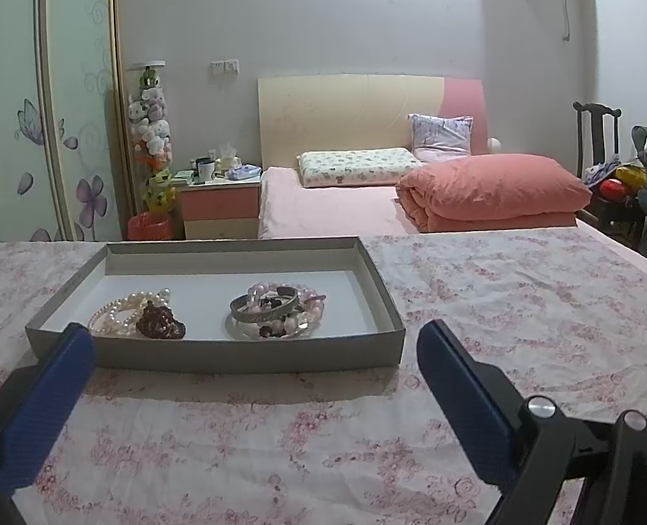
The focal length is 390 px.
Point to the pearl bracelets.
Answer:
[124, 310]

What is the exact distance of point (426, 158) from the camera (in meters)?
2.157

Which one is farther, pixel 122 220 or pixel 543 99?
pixel 543 99

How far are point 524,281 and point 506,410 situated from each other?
1.396 ft

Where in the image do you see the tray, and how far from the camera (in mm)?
(233, 354), 293 mm

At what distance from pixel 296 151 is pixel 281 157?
9.6 cm

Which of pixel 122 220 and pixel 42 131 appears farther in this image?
pixel 122 220

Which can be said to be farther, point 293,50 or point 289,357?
point 293,50

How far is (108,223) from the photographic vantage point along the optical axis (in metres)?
1.999

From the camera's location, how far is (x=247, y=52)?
210.4cm

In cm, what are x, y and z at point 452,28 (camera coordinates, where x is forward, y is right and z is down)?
(217.7, 92.2, -149.6)

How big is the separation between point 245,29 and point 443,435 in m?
2.413

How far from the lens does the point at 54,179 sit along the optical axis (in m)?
1.424

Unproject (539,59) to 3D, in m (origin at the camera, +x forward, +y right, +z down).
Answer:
(2.314, 1.682, -1.406)

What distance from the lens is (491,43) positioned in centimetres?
223.8

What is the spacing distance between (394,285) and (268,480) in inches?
11.08

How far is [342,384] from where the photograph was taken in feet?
0.980

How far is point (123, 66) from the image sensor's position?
2000mm

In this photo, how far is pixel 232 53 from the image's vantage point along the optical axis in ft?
6.871
